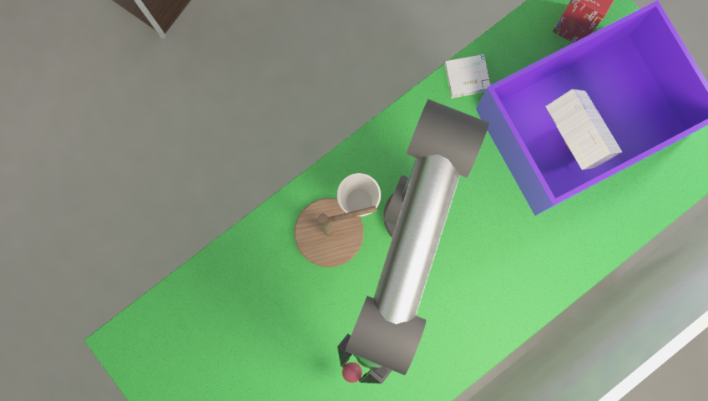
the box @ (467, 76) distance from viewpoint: 1.72 m
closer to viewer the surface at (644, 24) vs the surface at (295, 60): the surface at (644, 24)
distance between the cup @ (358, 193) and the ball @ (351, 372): 0.35 m
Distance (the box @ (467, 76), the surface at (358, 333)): 0.69 m
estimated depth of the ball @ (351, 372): 1.55 m
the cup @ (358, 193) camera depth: 1.62 m
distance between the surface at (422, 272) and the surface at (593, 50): 0.72 m
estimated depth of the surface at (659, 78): 1.72 m
